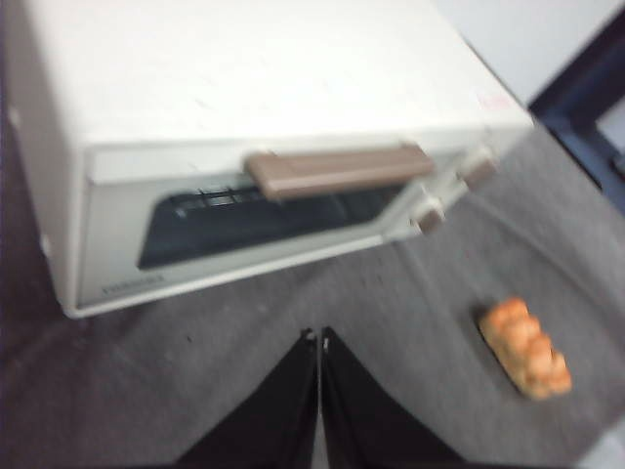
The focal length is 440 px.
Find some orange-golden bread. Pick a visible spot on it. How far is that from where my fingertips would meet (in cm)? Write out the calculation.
Where the fingertips would meet: pixel (323, 341), depth ≈ 12.3 cm
Orange-golden bread: pixel (525, 347), depth ≈ 46.4 cm
Forward = object depth - fingertip depth = 46.4 - 12.3 = 34.1 cm
Right of the fingertips ≈ 21.3 cm
Down from the fingertips ≈ 8.7 cm
Distance = sqrt(forward^2 + right^2 + down^2) = sqrt(34.1^2 + 21.3^2 + 8.7^2) = 41.1 cm
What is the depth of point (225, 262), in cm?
35.0
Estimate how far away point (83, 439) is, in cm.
29.2
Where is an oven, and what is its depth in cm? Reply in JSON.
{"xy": [244, 117], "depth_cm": 22.8}
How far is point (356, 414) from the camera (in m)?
0.08
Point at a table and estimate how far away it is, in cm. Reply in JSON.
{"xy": [244, 322], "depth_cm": 38.7}
